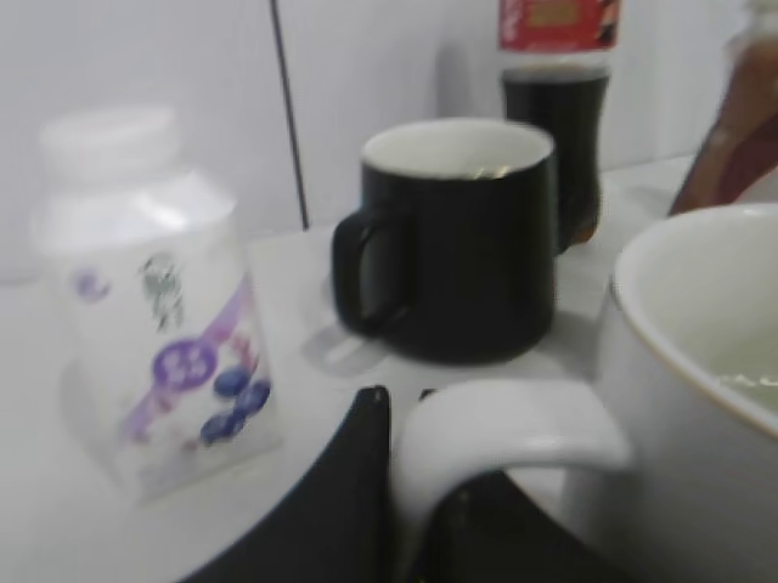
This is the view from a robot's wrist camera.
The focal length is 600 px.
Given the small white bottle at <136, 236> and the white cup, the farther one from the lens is the small white bottle.
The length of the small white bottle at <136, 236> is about 4.7 in.
